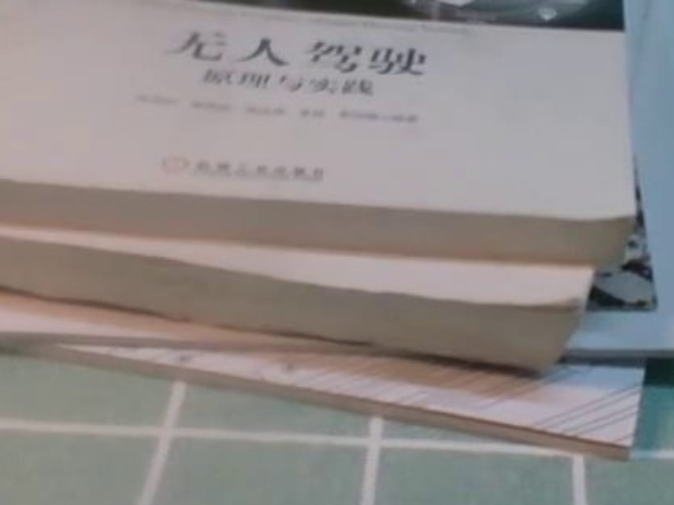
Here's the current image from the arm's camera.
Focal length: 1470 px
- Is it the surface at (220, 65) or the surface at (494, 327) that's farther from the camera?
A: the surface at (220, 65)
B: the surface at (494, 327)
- A: the surface at (220, 65)
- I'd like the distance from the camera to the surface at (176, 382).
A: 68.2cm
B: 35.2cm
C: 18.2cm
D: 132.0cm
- B: 35.2cm
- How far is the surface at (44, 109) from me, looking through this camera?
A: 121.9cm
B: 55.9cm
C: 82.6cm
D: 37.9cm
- D: 37.9cm
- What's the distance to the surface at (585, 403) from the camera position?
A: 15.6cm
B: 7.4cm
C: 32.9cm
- C: 32.9cm
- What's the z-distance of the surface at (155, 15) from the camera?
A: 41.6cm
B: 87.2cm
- A: 41.6cm
